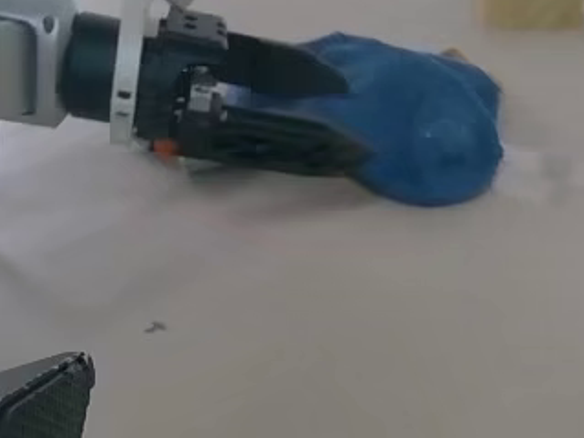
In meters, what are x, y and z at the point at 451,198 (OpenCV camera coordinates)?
(0.080, -0.010, 0.371)

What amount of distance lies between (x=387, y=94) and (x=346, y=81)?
0.078 feet

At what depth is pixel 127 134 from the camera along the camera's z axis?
0.35 meters

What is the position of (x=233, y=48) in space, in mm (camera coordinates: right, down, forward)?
(-29, -84, 368)

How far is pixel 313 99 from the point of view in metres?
0.41

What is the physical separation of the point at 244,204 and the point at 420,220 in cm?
9.2

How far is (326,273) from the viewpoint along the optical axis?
32.1cm

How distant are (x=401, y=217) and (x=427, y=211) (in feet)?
0.05

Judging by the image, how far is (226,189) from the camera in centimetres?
40.0

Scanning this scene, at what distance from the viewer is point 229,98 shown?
0.38 meters

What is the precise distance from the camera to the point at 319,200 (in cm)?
38.3

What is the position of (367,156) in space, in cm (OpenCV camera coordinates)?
(3.9, -3.2, 38.5)

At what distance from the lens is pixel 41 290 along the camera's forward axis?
32.3 cm

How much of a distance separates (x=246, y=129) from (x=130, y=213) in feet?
0.26

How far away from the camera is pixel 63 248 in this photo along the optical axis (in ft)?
1.17

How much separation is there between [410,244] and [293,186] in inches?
3.38

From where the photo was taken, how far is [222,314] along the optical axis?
0.30 metres

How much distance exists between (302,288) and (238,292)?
0.03 m
